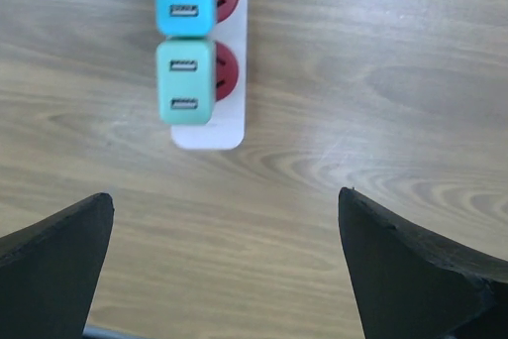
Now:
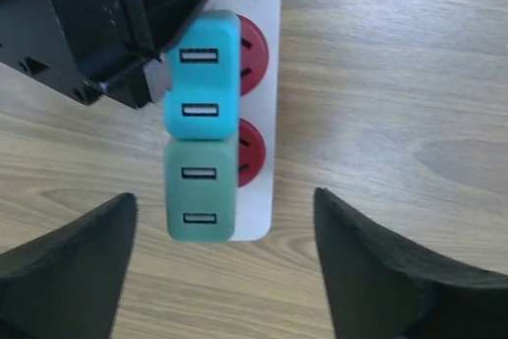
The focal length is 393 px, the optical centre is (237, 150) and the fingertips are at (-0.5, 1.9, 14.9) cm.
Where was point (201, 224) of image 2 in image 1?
[185, 110]
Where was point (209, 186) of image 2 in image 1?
[192, 77]
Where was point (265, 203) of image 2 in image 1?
[239, 116]
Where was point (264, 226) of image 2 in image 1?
[239, 136]
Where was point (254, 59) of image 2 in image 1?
out of view
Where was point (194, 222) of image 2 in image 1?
[180, 108]
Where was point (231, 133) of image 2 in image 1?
[208, 33]
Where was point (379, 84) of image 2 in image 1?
[333, 19]
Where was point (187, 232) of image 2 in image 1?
[174, 117]
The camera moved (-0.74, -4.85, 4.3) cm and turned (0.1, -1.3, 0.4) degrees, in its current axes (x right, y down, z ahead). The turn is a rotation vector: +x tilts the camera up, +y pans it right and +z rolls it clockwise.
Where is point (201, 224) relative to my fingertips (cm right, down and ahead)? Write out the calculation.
In image 1: (185, 110)
Lens distortion: small
With the camera's turn undone = (185, 110) rotated by (-0.1, 1.3, -0.4) degrees = (194, 111)
Disparity in y = 111 - 224 = -113 px
Pixels from centre = 111 - 150 = -39 px
Depth = (focal length * move down - pixels from centre * move ahead) / disparity = (393 * (-4.85) - (-39) * 4.3) / (-113) = (-1906.05 - (-167.7)) / (-113) = -1738.35 / (-113) = 15.4 cm
Right of the camera = (x - centre x) * depth / focal length = (201 - 237) * 15.4 / 393 = -1.4 cm
Down from the camera = (y - centre y) * depth / focal length = (224 - 150) * 15.4 / 393 = 2.9 cm
Offset = (right, down, depth) - fingertips = (-1.4, 2.9, 15.4) - (-0.5, 1.9, 14.9) = (-0.9, 1.0, 0.5) cm
Would the fingertips close on that exact spot? yes
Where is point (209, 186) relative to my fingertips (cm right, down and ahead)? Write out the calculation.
In image 1: (192, 77)
Lens distortion: small
With the camera's turn undone = (192, 77) rotated by (-0.1, 1.3, -0.4) degrees = (201, 78)
Disparity in y = 78 - 186 = -108 px
Pixels from centre = 78 - 150 = -72 px
Depth = (focal length * move down - pixels from centre * move ahead) / disparity = (393 * (-4.85) - (-72) * 4.3) / (-108) = (-1906.05 - (-309.6)) / (-108) = -1596.45 / (-108) = 14.8 cm
Right of the camera = (x - centre x) * depth / focal length = (209 - 237) * 14.8 / 393 = -1.1 cm
Down from the camera = (y - centre y) * depth / focal length = (186 - 150) * 14.8 / 393 = 1.4 cm
Offset = (right, down, depth) - fingertips = (-1.1, 1.4, 14.8) - (-0.5, 1.9, 14.9) = (-0.6, -0.5, -0.1) cm
Would the fingertips close on that exact spot? yes
